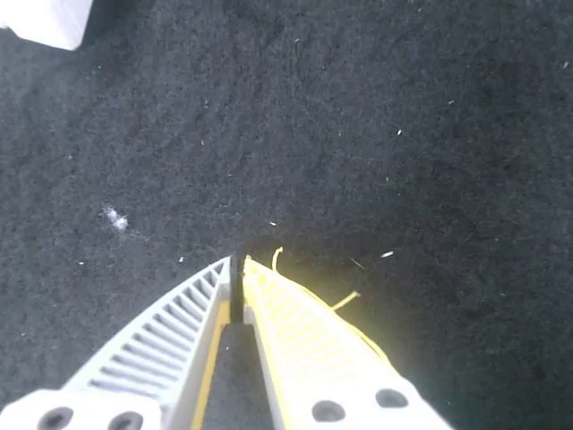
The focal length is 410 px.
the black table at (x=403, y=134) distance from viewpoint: 13.6 centimeters.
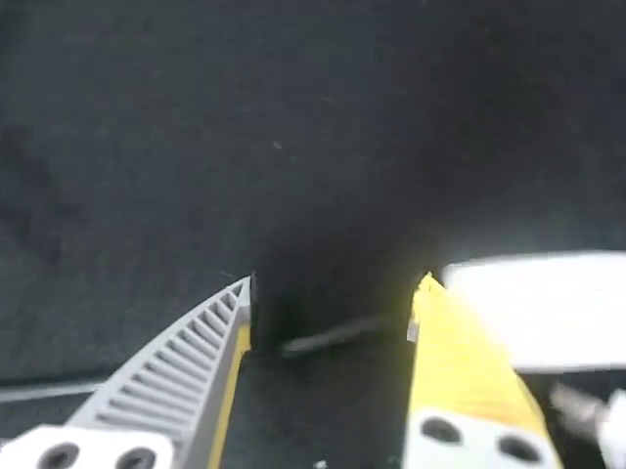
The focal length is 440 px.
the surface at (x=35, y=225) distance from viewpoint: 13.7 centimeters.
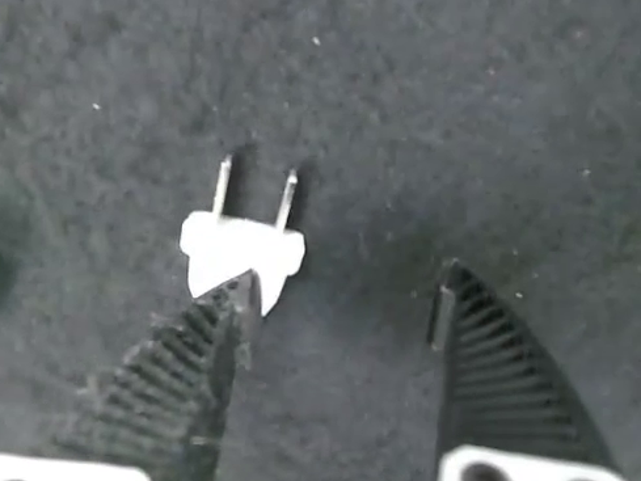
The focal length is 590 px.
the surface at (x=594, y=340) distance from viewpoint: 13.8 centimeters.
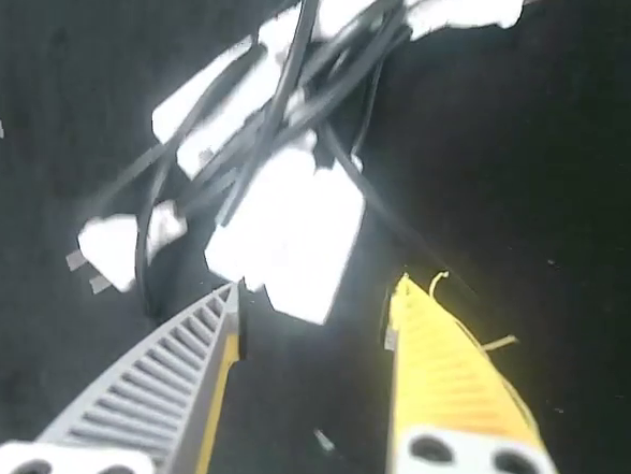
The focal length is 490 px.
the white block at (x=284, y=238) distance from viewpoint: 18.3 centimeters.
